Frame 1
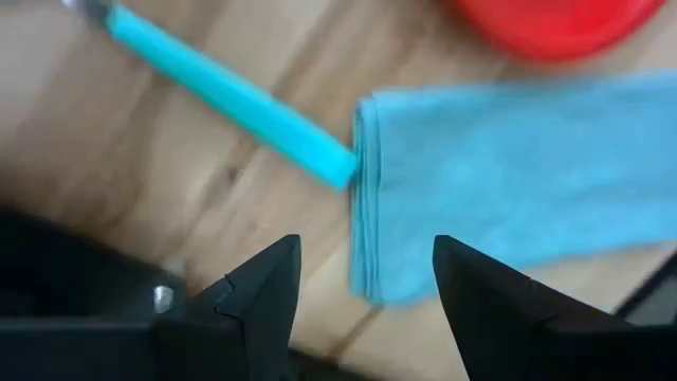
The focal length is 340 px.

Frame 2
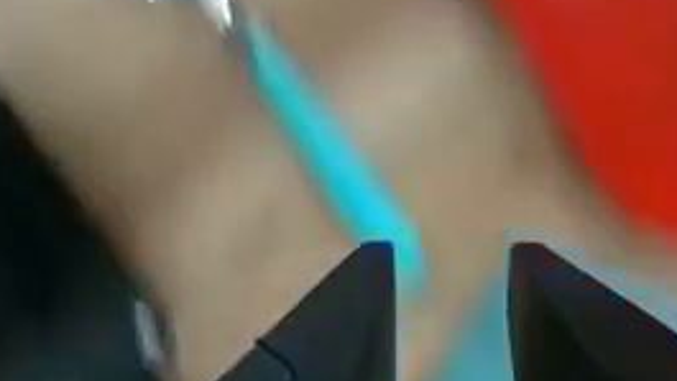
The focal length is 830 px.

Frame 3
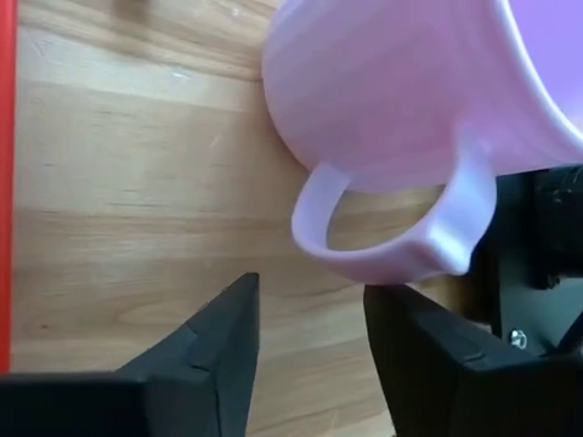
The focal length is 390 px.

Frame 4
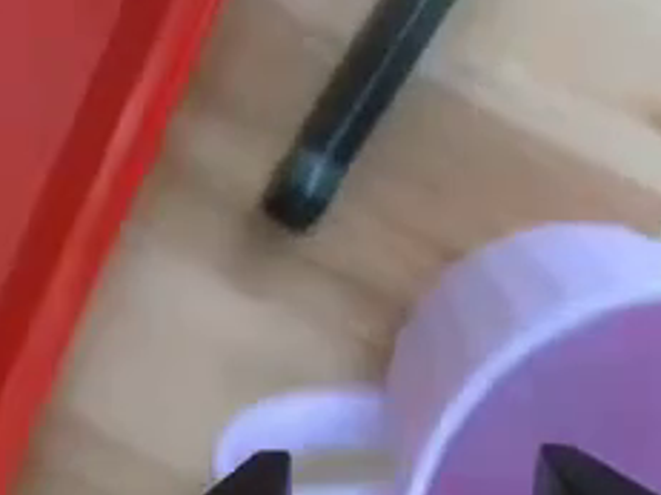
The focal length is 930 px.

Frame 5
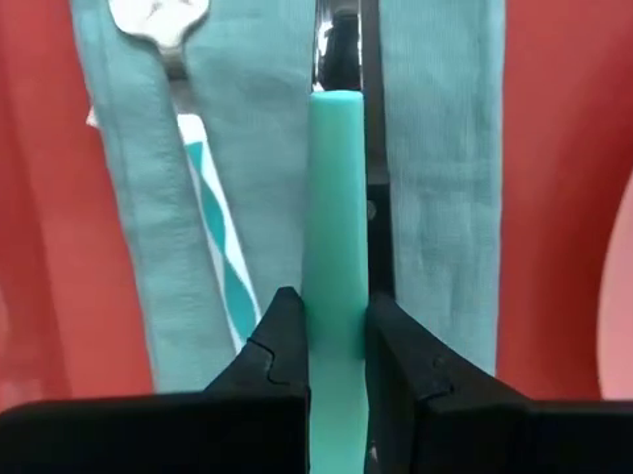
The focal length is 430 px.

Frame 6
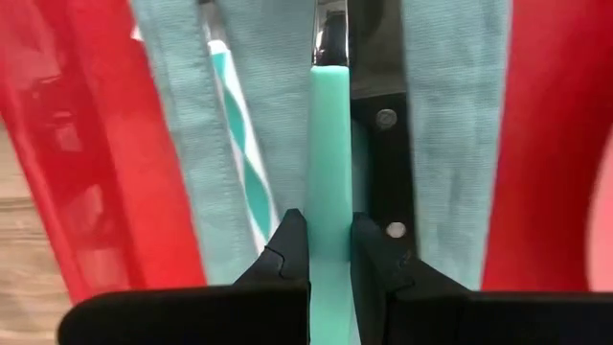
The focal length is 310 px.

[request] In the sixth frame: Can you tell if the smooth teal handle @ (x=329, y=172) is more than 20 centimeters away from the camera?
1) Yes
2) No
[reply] 2
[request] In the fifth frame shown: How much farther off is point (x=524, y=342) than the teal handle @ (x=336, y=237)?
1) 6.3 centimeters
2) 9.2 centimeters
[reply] 1
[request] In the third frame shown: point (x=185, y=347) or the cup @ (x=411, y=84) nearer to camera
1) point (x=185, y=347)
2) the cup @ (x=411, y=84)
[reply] 1
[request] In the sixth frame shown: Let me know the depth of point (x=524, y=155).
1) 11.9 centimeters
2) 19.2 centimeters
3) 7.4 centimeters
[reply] 1
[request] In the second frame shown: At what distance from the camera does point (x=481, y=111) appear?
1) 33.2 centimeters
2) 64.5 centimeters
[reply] 1
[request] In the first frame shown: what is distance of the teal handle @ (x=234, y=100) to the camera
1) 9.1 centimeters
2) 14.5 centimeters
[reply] 2
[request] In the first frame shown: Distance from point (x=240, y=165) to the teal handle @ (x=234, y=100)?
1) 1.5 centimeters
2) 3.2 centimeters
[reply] 2
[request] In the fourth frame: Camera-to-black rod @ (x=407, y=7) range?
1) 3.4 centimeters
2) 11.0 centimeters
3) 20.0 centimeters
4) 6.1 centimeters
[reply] 3
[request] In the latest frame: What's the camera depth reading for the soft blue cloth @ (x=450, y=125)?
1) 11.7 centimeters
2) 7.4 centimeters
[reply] 1
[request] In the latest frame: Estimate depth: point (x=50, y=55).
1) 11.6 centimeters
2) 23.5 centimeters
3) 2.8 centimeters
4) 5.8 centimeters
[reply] 1
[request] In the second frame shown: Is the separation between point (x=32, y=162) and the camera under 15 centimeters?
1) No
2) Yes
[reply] 1
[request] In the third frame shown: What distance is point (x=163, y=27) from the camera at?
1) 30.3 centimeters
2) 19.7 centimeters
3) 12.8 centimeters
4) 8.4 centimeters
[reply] 3
